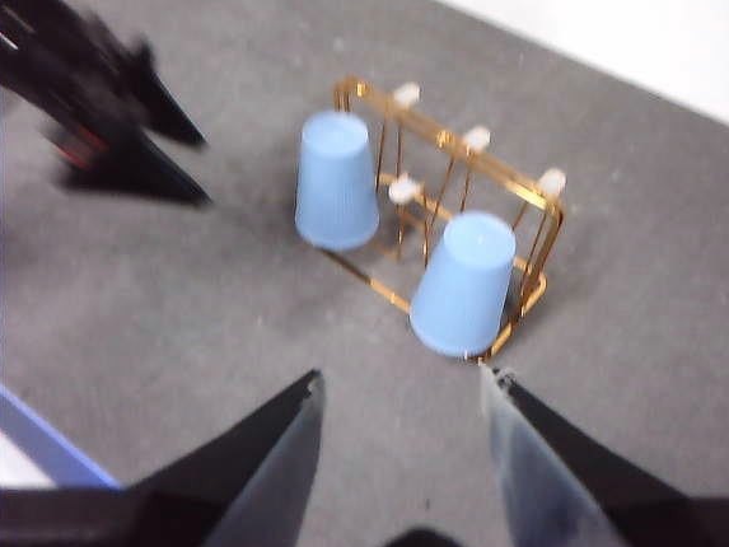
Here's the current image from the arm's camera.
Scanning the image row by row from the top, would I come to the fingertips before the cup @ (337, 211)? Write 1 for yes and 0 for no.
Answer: 0
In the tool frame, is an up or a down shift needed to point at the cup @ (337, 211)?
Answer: down
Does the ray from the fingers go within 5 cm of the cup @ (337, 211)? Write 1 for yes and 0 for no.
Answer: 0
